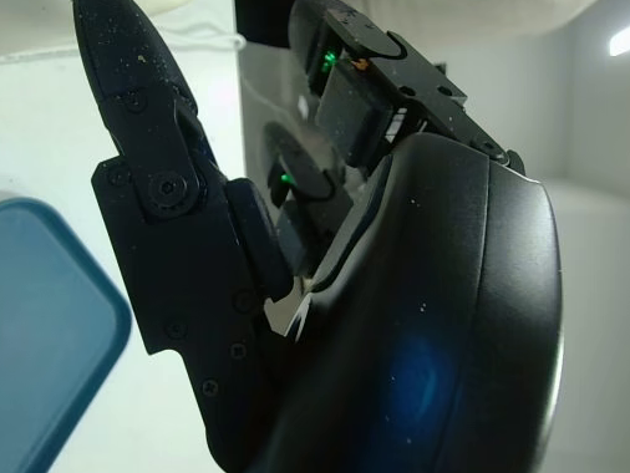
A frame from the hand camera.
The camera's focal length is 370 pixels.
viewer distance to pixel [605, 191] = 3.66 meters
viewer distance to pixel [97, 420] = 0.33 meters
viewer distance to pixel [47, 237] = 0.26 meters
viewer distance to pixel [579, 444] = 3.79 meters
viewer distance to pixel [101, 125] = 0.31 meters
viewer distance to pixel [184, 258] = 0.08 meters
